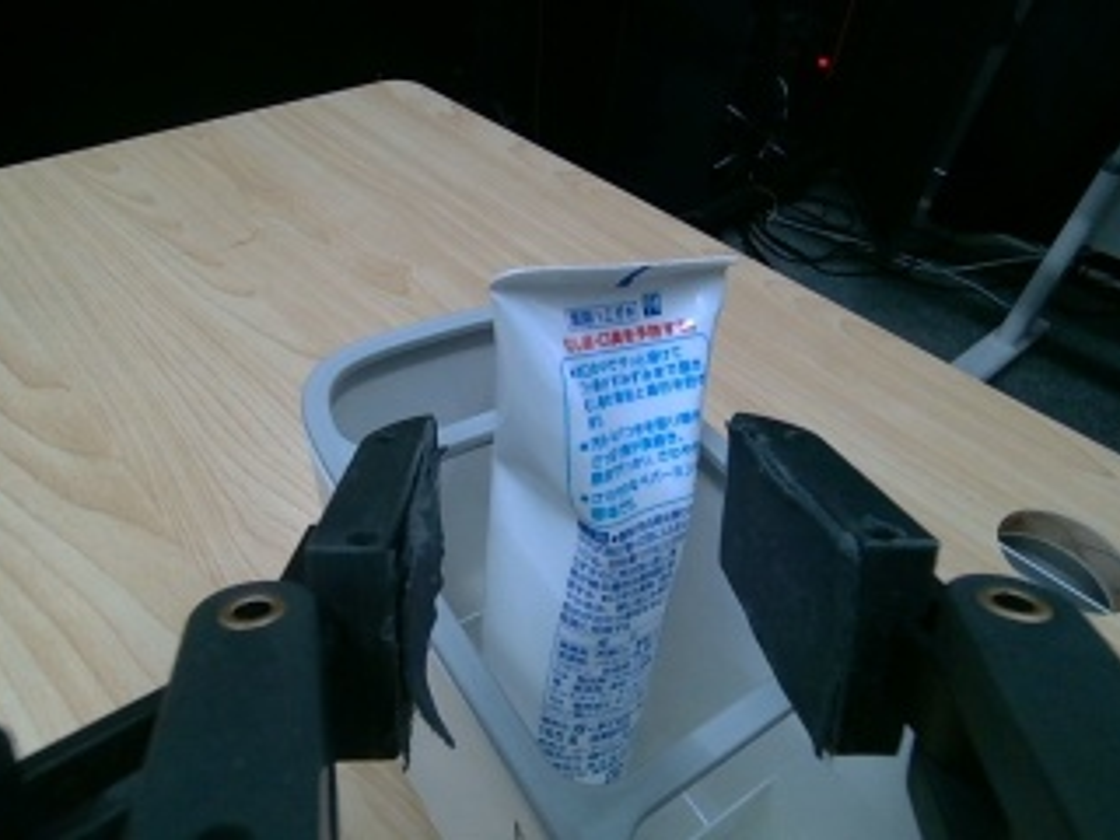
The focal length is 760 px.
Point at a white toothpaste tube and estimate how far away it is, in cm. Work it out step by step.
Pixel: (607, 327)
Edges: (491, 493), (688, 524)
Size in pixels = √((688 − 491)² + (524 − 493)²) = 199 px
Real size ≈ 3.9 cm
Distance = focal length × real size / size in pixels = 760 × 3.9 / 199 = 14.9 cm
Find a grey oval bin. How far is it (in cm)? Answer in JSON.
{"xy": [715, 757], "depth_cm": 11.4}
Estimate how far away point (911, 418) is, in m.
0.354
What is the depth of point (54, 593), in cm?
25.3
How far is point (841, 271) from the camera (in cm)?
179.4
